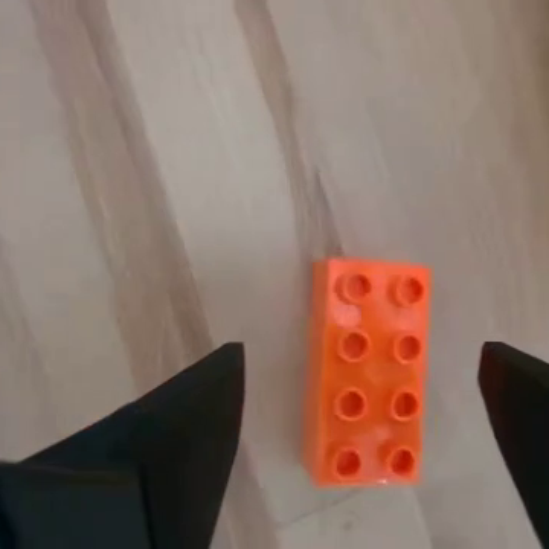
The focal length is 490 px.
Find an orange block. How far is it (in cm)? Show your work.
Pixel: (368, 328)
Endpoints: (360, 484), (371, 260)
Span in pixels = √((371 - 360)² + (484 - 260)²) = 224 px
Actual span ≈ 6.2 cm
Distance = focal length · actual span / span in pixels = 490 · 6.2 / 224 = 13.6 cm
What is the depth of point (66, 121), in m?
0.138
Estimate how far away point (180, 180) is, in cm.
14.5
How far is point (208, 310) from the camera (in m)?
0.146
